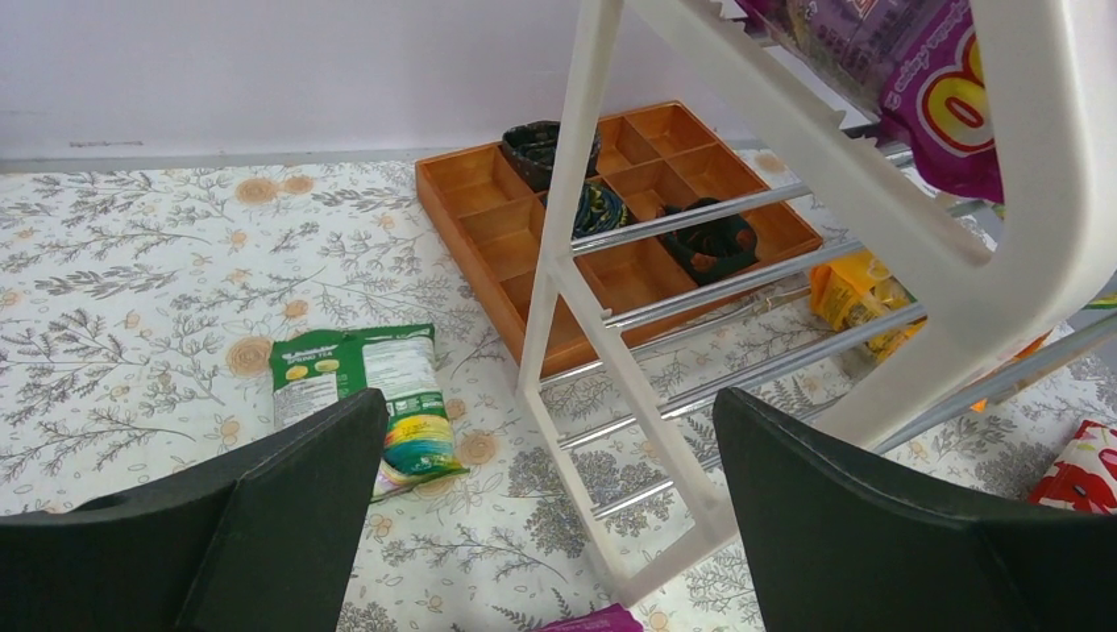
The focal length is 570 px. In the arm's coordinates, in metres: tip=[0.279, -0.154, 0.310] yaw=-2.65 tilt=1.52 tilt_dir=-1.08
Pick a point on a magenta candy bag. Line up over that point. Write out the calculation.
Magenta candy bag: at (893, 53)
Spot straight below the gripper: (488, 608)
Gap right in the picture ≈ 0.069 m
Gap up in the picture ≈ 0.055 m
Picture right, in the arm's axes = (cos(yaw), sin(yaw)) = (cos(-2.65), sin(-2.65)) = (-0.882, -0.472)
Picture up, in the arm's axes = (-sin(yaw), cos(yaw)) = (0.472, -0.882)
Move = gap right × picture right + gap up × picture up = 0.069 × (-0.882, -0.472) + 0.055 × (0.472, -0.882) = (-0.035, -0.081) m
Goal = tip + move = (0.279, -0.154) + (-0.035, -0.081) = (0.244, -0.235) m
Length of the move = √((-0.035)² + (-0.081)²) = 0.088 m
Lined up before the move (within 0.02 m)? 0.088 ≥ 0.02, so no
